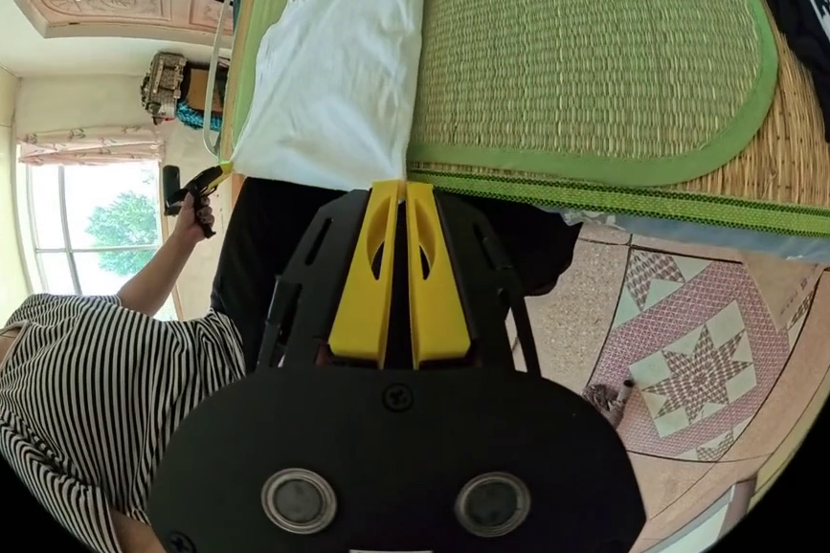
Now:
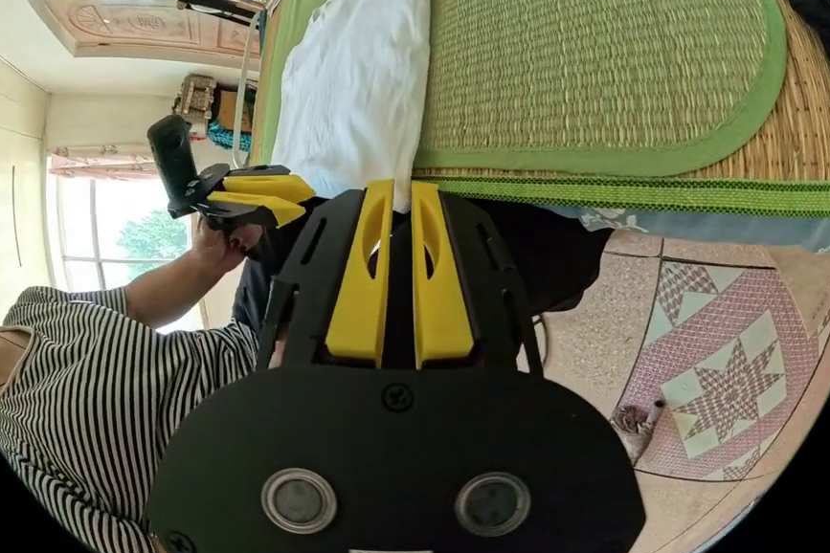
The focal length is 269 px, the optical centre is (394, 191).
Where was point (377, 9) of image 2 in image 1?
out of view
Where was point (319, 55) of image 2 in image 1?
[298, 36]
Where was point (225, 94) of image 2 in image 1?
[195, 72]
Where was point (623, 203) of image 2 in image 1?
[607, 207]
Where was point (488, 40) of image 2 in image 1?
[484, 38]
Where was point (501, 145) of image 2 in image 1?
[492, 145]
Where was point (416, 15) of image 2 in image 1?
[409, 4]
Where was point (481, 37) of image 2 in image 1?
[476, 34]
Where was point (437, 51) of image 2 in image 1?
[429, 43]
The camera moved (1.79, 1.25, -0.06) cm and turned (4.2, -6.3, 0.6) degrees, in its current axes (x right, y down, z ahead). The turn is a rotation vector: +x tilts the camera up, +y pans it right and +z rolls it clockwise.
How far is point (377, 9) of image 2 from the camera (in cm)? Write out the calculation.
Same point in image 1: out of view, so can't triangulate
Depth ~ 35.0 cm
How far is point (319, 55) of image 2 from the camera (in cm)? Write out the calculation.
Same point in image 1: (298, 36)
Lens distortion: too large to triangulate
Depth ~ 56.6 cm
